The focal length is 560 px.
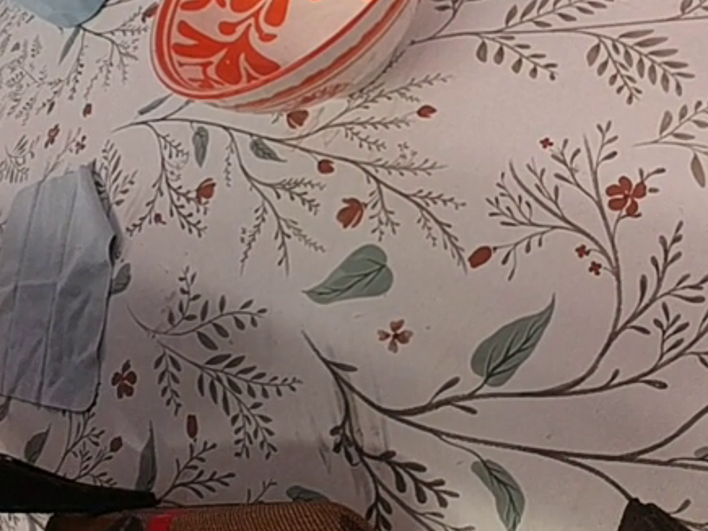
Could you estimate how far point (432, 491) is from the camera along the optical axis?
6.34 inches

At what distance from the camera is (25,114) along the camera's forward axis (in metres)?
0.368

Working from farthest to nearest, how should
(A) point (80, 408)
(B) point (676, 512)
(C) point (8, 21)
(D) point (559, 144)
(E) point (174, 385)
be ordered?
(C) point (8, 21)
(A) point (80, 408)
(E) point (174, 385)
(D) point (559, 144)
(B) point (676, 512)

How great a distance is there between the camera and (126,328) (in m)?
0.243

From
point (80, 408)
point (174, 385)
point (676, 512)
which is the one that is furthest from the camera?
point (80, 408)

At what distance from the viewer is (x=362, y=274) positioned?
194 mm

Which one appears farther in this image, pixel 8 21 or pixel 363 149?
pixel 8 21

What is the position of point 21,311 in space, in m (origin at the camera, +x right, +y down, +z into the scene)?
(-0.199, 0.028, 0.292)

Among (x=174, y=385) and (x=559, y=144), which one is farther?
(x=174, y=385)

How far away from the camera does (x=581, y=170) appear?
16.7 cm

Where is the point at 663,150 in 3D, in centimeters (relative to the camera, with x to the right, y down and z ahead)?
(9.8, -3.7, 15.6)

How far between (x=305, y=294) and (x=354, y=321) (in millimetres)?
23

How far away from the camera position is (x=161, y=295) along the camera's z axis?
237 mm

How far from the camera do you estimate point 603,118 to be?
0.551ft

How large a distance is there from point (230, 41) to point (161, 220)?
0.088 meters

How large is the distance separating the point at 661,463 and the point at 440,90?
0.149 meters

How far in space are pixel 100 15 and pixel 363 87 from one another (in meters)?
0.273

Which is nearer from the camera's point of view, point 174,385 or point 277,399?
point 277,399

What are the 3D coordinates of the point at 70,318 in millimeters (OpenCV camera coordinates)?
(-148, 27, 264)

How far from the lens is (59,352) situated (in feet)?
0.863

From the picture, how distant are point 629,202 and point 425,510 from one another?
11.5 cm

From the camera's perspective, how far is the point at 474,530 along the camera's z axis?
152 mm

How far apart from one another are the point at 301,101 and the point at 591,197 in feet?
0.324
